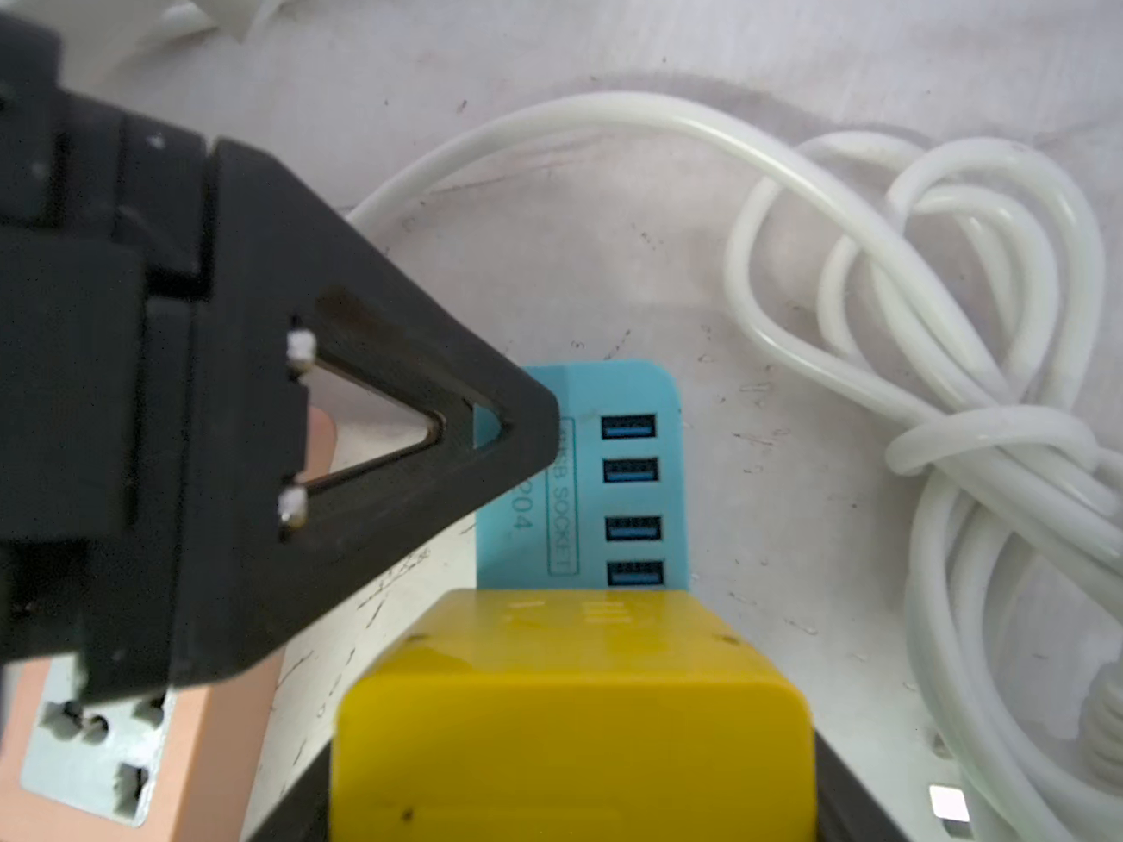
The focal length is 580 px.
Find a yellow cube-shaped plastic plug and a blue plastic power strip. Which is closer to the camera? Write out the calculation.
Yellow cube-shaped plastic plug: pixel (554, 698), depth ≈ 7.1 cm
Blue plastic power strip: pixel (580, 485), depth ≈ 13.7 cm
Compare the depths: 7.1 < 13.7
Closer to the camera: yellow cube-shaped plastic plug
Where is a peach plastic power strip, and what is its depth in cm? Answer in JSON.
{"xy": [106, 789], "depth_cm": 13.8}
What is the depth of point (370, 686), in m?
0.07
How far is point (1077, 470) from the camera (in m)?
0.12
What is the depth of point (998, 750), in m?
0.12
